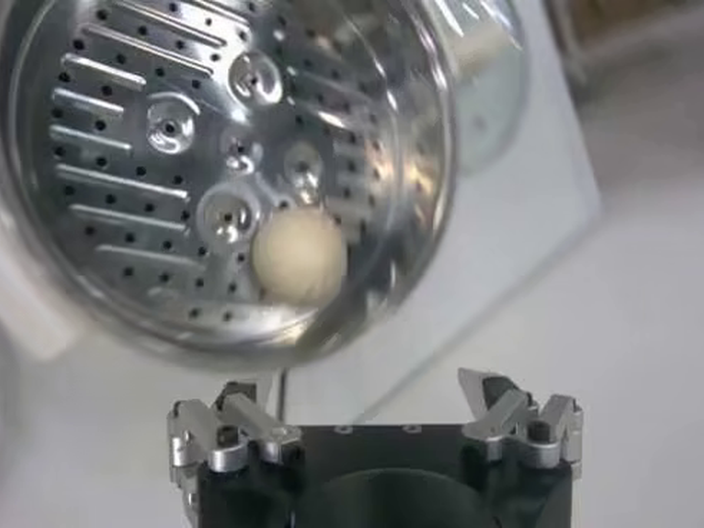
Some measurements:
**Question:** Any idea how far the spot at pixel x=654, y=327 is from the spot at pixel x=449, y=228? (in metres)
**Answer:** 0.281 m

**Question:** Between the spot at pixel x=168, y=475 and the spot at pixel x=449, y=228, which is further from where the shot was taken?
**Answer:** the spot at pixel x=449, y=228

**Question:** Report the point-to-point distance between the spot at pixel x=58, y=38 and the spot at pixel x=306, y=402. (in metres)
**Answer:** 0.406 m

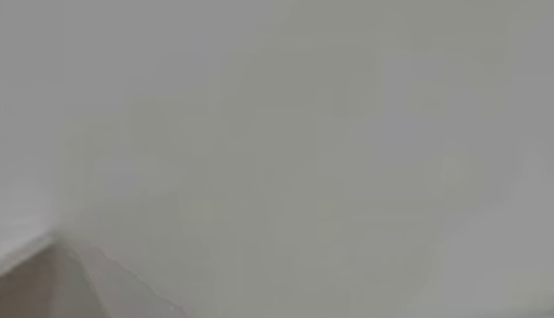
**Question:** Any idea how far the spot at pixel x=491, y=154 is from the spot at pixel x=382, y=140? (in metres)
**Answer:** 0.112 m

**Question:** Report the point-to-point distance between the spot at pixel x=344, y=114 and the spot at pixel x=549, y=6. (in metres)
**Answer:** 0.222 m

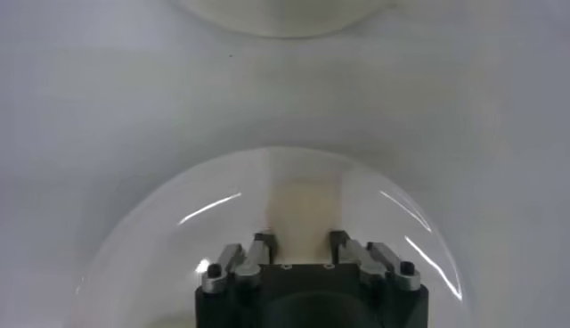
**Question:** Any idea how far the spot at pixel x=401, y=185 is from the baozi located at x=303, y=208? (in metres)
**Answer:** 0.087 m

**Question:** Report the point-to-point distance between the spot at pixel x=48, y=313 and the spot at pixel x=156, y=185. (in metres)
**Answer:** 0.124 m

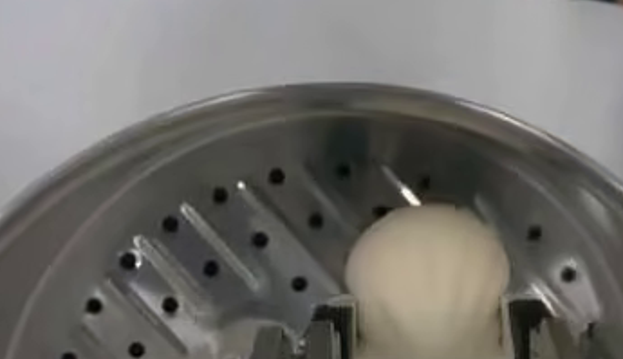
**Question:** Any idea how far the perforated tray located at x=183, y=284 is from the spot at pixel x=143, y=327? (in metres)
**Answer:** 0.024 m

**Question:** Report the point-to-point distance between the spot at pixel x=71, y=280 and the spot at pixel x=560, y=156. (in metres)
**Answer:** 0.194 m

